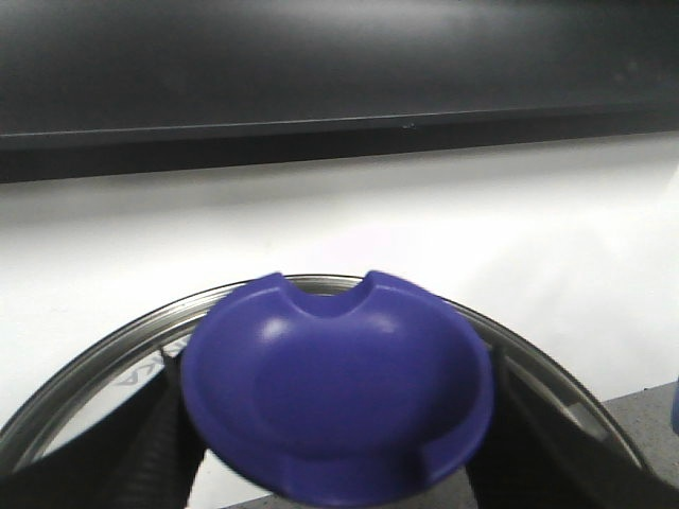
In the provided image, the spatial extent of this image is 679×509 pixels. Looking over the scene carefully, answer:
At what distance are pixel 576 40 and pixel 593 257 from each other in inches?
8.05

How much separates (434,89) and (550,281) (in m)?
0.237

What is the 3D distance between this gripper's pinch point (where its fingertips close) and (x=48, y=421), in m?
0.086

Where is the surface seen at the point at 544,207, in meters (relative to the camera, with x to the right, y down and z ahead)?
(0.162, -0.021, 0.415)

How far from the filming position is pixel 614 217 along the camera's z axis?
0.445 metres

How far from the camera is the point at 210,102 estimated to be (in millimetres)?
246

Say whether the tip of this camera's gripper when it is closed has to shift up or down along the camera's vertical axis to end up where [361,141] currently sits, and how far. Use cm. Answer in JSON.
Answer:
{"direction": "up", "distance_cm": 8.0}

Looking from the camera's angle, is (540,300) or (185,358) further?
(540,300)

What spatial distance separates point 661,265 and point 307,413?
486 millimetres

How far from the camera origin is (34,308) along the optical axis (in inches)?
12.09

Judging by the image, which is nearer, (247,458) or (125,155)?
(247,458)

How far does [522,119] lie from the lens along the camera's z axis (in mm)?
299

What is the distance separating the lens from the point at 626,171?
1.411 ft

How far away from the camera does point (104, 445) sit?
7.7cm

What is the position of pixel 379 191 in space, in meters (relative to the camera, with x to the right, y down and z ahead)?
(0.027, -0.029, 0.360)

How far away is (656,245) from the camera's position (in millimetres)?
474

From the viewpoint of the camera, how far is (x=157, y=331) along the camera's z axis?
0.169 metres

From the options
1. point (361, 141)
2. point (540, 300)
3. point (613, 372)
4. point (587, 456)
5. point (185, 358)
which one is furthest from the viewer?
point (613, 372)

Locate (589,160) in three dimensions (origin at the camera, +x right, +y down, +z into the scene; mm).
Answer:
(195, -57, 413)

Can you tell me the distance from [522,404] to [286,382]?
0.155 ft

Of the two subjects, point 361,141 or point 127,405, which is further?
point 361,141

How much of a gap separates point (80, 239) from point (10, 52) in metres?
0.113

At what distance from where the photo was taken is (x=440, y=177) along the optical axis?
373 millimetres

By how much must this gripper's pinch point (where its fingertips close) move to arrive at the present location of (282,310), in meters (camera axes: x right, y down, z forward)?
(-0.013, -0.015, 0.005)

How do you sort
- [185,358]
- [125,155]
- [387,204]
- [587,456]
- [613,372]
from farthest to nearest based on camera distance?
[613,372]
[387,204]
[125,155]
[185,358]
[587,456]

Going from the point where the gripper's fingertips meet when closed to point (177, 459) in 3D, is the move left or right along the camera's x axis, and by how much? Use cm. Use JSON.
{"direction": "left", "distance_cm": 3.3}

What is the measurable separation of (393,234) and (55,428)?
1.023ft
